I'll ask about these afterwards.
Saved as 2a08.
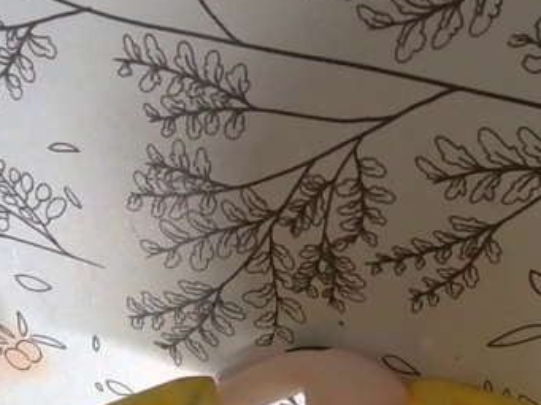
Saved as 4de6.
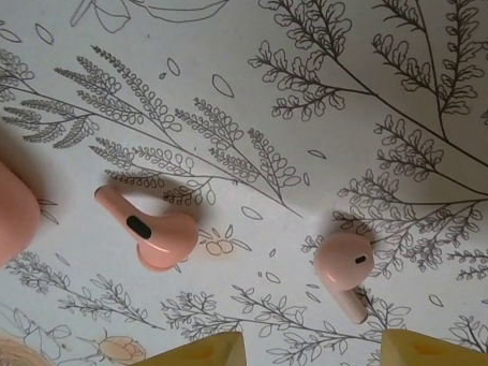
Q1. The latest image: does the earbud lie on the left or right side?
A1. right

